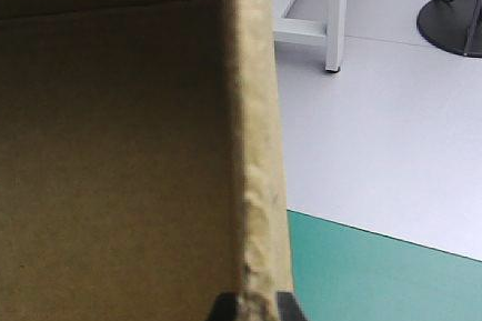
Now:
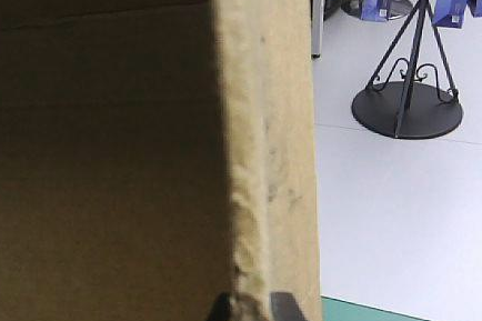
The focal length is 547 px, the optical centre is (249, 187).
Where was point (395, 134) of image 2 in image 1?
[464, 52]
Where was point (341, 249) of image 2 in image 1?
[395, 175]
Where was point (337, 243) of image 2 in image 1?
[391, 169]
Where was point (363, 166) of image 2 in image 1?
[425, 86]
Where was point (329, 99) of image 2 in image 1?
[392, 11]
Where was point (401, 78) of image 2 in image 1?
out of view
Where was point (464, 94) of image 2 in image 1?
out of view
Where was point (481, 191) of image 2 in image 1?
out of view
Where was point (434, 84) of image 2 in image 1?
out of view
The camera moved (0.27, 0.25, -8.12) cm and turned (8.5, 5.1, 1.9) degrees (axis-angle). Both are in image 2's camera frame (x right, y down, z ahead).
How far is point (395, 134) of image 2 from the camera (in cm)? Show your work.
In image 1: (464, 52)
Lens distortion: small
Corrected for the turn = (464, 52) rotated by (-8.5, -5.1, -1.9) degrees = (402, 133)
Shift in x = 402 - 395 = 7 px, too small to triangulate
Estimated depth ≈ 247.0 cm
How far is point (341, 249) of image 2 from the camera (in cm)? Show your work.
In image 1: (395, 175)
Lens distortion: small
Corrected for the turn = (395, 175) rotated by (-8.5, -5.1, -1.9) degrees = (346, 252)
Shift in x = 346 - 341 = 5 px, too small to triangulate
Estimated depth ≈ 196.2 cm
